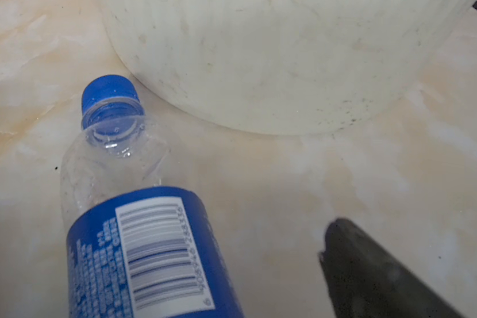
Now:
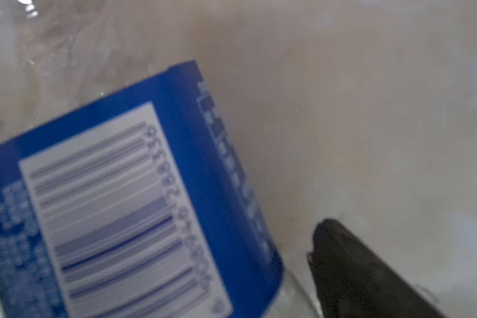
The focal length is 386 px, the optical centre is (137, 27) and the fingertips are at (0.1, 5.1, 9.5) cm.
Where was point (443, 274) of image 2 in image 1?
out of view
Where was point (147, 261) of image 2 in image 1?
[171, 264]
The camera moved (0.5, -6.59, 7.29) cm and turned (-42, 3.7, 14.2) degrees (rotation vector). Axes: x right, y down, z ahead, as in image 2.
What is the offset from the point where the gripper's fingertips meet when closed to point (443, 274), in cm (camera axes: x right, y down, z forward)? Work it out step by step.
In image 1: out of view, so can't triangulate
Estimated depth ≈ 10.9 cm
Right of the camera ≈ 8.7 cm
Down from the camera ≈ 6.5 cm
From the fingertips = (right, down, depth) - fingertips = (8.7, 6.5, 10.9) - (0.1, 5.1, 9.5) = (8.6, 1.4, 1.4) cm
Between the fingers? no
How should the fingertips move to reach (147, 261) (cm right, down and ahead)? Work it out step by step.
In image 1: (171, 264)
Lens distortion: small
With the camera's turn undone = (171, 264) rotated by (42, -3.7, -14.2) degrees = (159, -52)
Shift in y = -52 - 261 = -313 px
Pixels from centre = -52 - 27 = -79 px
Depth = (focal length · move down - pixels from centre · move ahead) / shift = (386 · (-6.59) - (-79) · 7.29) / (-313) = (-2543.74 - (-575.91)) / (-313) = -1967.83 / (-313) = 6.3 cm
Right of the camera ≈ 0.2 cm
Down from the camera ≈ 3.6 cm
From the fingertips = (right, down, depth) - fingertips = (0.2, 3.6, 6.3) - (0.1, 5.1, 9.5) = (0.1, -1.5, -3.2) cm
Between the fingers? no
